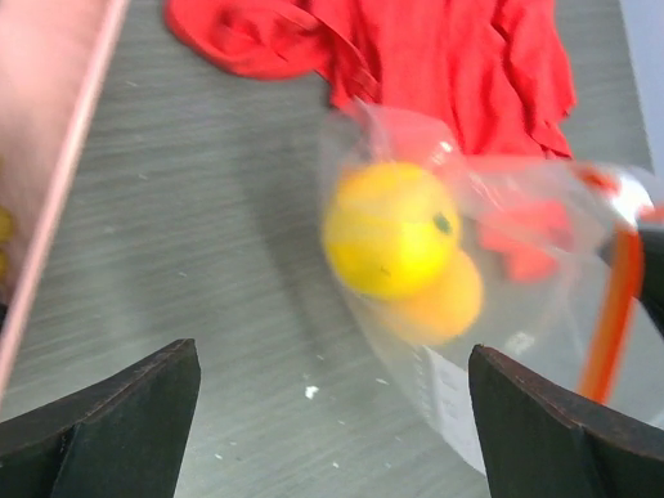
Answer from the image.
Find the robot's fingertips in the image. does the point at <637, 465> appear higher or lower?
Lower
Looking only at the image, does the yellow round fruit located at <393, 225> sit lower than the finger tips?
No
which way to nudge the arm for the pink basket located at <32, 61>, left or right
Left
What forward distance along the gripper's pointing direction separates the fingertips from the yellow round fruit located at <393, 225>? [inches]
4.8 inches
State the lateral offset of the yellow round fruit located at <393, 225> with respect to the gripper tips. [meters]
Right by 0.030 meters
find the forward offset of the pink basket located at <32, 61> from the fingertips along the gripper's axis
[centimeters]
22.5 centimeters
